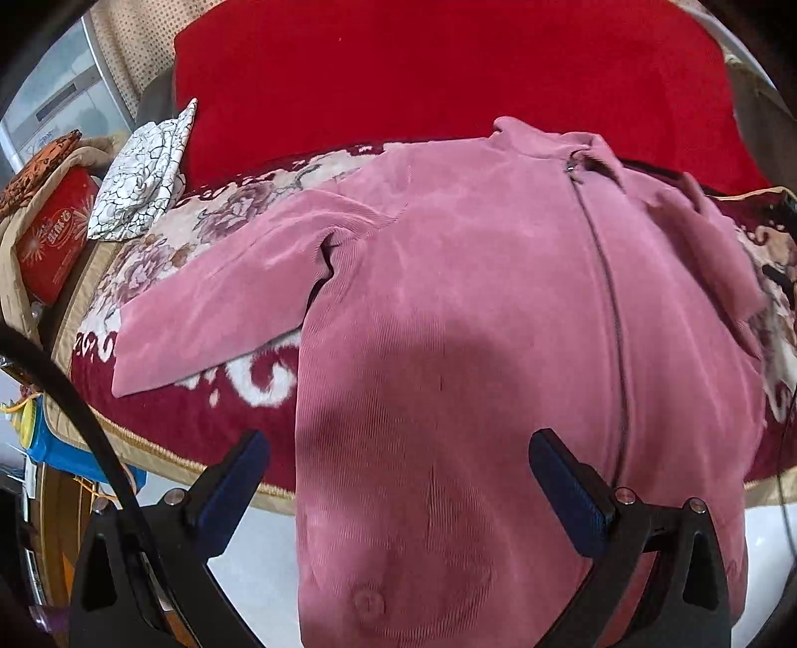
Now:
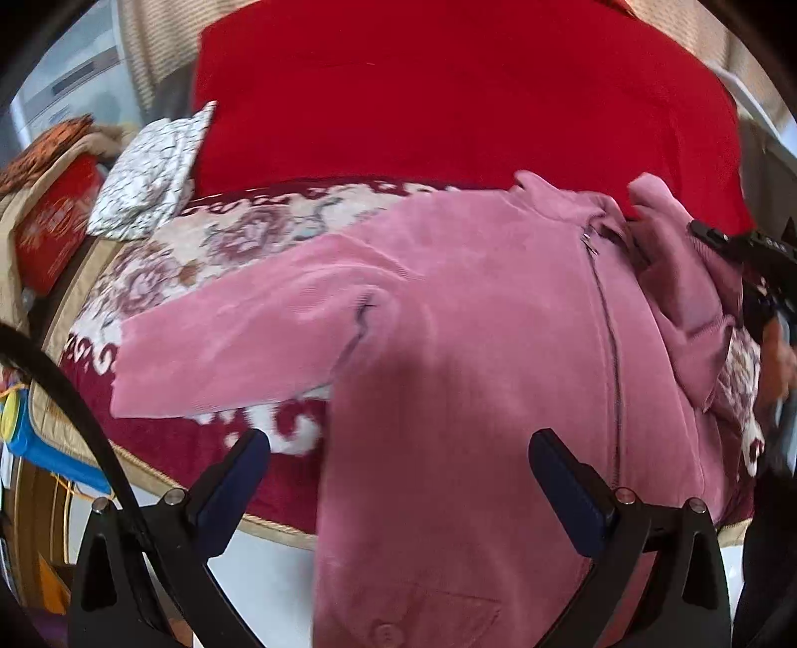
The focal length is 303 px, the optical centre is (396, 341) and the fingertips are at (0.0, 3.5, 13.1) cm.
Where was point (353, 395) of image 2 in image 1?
[323, 336]
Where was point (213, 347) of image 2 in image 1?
[197, 311]
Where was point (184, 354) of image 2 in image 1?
[173, 325]
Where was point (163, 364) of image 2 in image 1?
[155, 338]
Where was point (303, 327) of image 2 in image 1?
[272, 273]
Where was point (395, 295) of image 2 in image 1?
[365, 236]
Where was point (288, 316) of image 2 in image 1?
[258, 265]
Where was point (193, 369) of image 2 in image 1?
[180, 335]
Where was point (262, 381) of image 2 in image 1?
[237, 333]
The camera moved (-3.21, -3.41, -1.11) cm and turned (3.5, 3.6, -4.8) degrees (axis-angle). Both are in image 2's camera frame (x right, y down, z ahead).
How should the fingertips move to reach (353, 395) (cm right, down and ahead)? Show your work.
In image 1: (323, 336)
Lens distortion: small
With the camera's turn undone = (323, 336) rotated by (-3.5, -3.6, 4.8) degrees = (302, 348)
Disparity in x = 302 - 353 = -51 px
Pixels from centre = 302 - 396 = -94 px
Depth = (focal length · move right - pixels from centre · move ahead) / disparity = (303 · (-3.21) - (-94) · (-1.11)) / (-51) = (-972.63 - 104.34) / (-51) = -1076.97 / (-51) = 21.1 cm
Right of the camera = (x - centre x) · depth / focal length = (353 - 396) · 21.1 / 303 = -3.0 cm
Down from the camera = (y - centre y) · depth / focal length = (395 - 341) · 21.1 / 303 = 3.8 cm
Offset = (right, down, depth) - fingertips = (-3.0, 3.8, 21.1) - (0.0, 3.5, 13.1) = (-3.0, 0.3, 8.0) cm
If I closed now, would that point be between the fingertips? no
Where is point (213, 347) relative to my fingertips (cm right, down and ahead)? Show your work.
In image 1: (197, 311)
Lens distortion: too large to triangulate
Depth by eye ≈ 23.2 cm
Right of the camera ≈ -16.0 cm
Down from the camera ≈ 0.5 cm
Offset = (right, down, depth) - fingertips = (-16.0, 0.5, 23.2) - (0.0, 3.5, 13.1) = (-16.0, -3.0, 10.1) cm
If I closed now, would that point be between the fingertips? no
